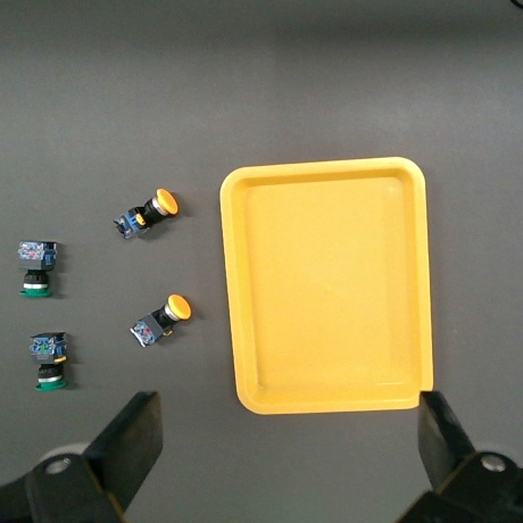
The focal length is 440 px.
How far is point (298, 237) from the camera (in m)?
0.600
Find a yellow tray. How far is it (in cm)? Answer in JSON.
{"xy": [325, 239], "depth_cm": 59.8}
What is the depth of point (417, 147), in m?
0.582
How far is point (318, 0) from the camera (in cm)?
57.2
